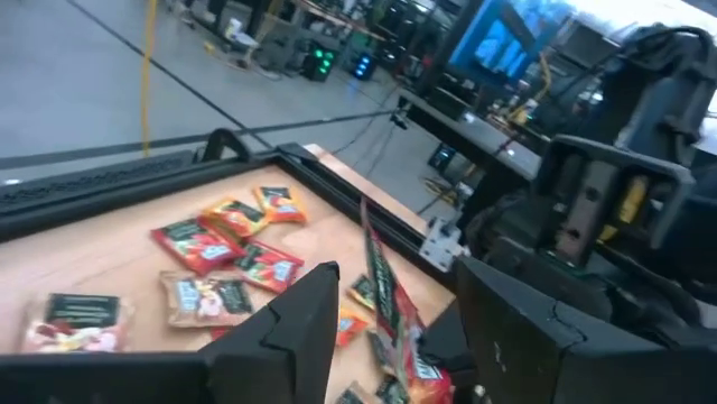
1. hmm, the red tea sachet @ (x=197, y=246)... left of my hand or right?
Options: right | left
left
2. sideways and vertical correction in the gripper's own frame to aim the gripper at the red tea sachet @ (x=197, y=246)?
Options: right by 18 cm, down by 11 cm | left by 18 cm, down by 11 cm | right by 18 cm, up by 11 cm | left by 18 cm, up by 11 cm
left by 18 cm, down by 11 cm
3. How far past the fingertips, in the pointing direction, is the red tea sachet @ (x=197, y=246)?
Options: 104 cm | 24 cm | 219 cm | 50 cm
24 cm
